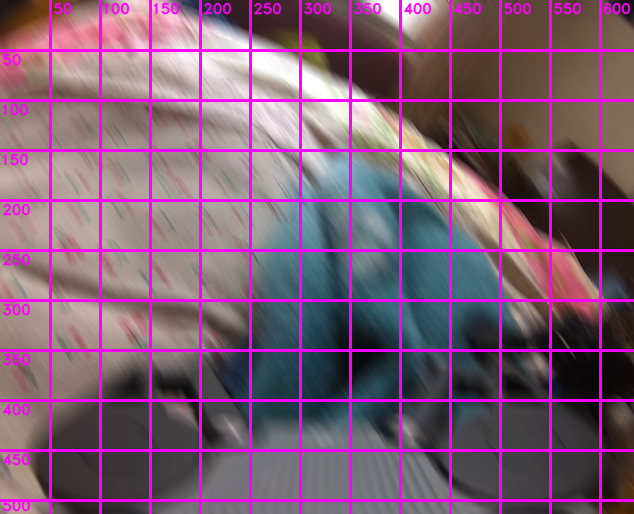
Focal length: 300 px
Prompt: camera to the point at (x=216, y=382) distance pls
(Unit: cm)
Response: Approximately 8.1 cm

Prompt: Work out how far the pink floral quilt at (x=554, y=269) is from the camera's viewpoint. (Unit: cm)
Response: Approximately 77.8 cm

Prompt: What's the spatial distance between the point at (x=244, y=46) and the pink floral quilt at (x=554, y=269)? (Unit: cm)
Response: Approximately 121.0 cm

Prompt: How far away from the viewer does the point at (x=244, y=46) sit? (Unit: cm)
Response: Approximately 63.0 cm

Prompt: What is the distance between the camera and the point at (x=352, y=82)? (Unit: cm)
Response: Approximately 162.3 cm

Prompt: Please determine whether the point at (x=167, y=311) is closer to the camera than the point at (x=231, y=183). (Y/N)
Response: Y

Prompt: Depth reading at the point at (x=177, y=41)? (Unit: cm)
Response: Approximately 37.9 cm

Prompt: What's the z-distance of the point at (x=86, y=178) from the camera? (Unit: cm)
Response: Approximately 14.7 cm

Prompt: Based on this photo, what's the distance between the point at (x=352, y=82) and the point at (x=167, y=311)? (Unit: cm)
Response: Approximately 198.0 cm

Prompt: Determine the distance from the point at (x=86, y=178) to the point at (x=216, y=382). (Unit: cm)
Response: Approximately 17.5 cm

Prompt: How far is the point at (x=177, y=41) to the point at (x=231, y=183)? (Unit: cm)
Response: Approximately 46.1 cm

